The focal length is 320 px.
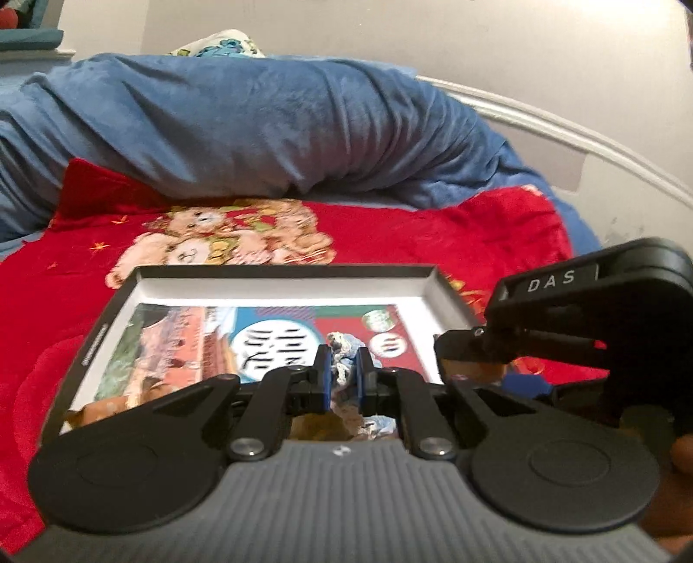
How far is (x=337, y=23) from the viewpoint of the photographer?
0.862 metres

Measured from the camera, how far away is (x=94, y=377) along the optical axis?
186 mm

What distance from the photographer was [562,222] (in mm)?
510

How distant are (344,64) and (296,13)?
628 millimetres

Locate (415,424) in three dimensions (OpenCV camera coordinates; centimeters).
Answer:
(1.7, 3.5, 6.8)

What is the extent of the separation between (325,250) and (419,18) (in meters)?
0.973

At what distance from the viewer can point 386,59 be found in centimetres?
91.6

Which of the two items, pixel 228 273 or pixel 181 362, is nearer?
pixel 181 362

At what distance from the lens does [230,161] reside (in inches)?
19.53

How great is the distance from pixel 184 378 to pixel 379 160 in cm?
55.1

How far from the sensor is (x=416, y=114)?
0.568m

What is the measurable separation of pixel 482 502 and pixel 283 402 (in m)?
0.055

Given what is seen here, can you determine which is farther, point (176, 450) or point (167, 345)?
point (167, 345)

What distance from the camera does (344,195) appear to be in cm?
68.9

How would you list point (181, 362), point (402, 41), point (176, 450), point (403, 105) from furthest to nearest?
point (402, 41)
point (403, 105)
point (181, 362)
point (176, 450)

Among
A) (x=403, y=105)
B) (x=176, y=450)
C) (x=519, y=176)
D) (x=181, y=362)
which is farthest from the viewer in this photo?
(x=519, y=176)

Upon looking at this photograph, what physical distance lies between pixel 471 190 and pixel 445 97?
216mm

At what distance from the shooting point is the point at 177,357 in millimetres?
234

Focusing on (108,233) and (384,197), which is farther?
(384,197)

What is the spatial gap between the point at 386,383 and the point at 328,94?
530mm

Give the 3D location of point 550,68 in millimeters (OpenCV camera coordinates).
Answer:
(764, -763, 816)

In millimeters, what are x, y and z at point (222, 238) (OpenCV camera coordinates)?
(-172, -53, 438)

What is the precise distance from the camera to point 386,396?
0.318 ft
